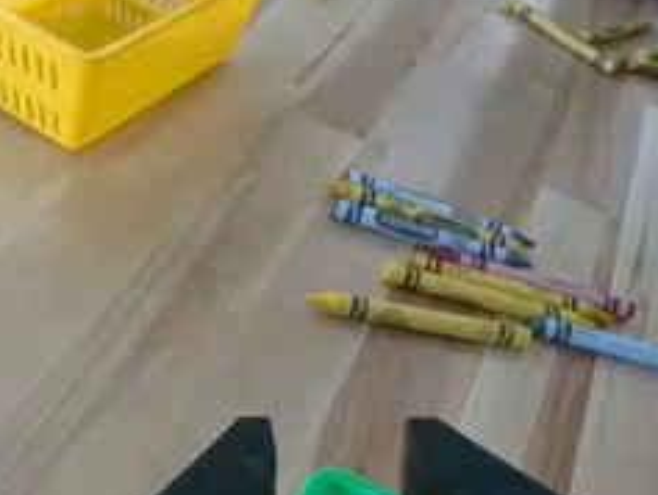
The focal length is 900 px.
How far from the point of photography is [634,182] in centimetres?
49.3

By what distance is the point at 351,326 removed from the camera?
1.149ft

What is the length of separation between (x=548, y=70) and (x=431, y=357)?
280 millimetres

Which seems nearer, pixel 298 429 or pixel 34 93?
pixel 298 429

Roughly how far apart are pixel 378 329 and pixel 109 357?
0.351ft

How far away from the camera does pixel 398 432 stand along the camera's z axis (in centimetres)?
31.6

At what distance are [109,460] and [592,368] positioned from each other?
202 millimetres

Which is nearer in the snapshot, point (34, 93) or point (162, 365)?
point (162, 365)

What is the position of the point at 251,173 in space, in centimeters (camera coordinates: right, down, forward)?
(-3.6, -3.2, 40.5)

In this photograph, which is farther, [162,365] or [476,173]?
[476,173]

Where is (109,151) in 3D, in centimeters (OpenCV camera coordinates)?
(-9.6, -4.1, 38.9)

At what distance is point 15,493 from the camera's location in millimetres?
256

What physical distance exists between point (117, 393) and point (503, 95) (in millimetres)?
317

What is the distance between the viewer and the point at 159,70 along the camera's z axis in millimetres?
400

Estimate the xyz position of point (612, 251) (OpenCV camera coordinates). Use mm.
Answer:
(134, 3, 439)

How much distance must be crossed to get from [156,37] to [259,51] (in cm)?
11.9

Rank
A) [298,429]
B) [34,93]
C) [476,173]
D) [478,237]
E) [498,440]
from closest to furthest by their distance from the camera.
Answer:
[298,429]
[498,440]
[34,93]
[478,237]
[476,173]

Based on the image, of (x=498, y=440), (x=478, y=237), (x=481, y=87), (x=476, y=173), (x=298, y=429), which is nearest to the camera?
(x=298, y=429)

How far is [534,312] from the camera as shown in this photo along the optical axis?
377 mm

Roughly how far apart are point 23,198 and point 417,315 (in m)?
0.162

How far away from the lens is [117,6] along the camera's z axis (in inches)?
18.76

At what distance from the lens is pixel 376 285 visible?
0.371 meters

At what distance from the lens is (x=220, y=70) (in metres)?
0.463
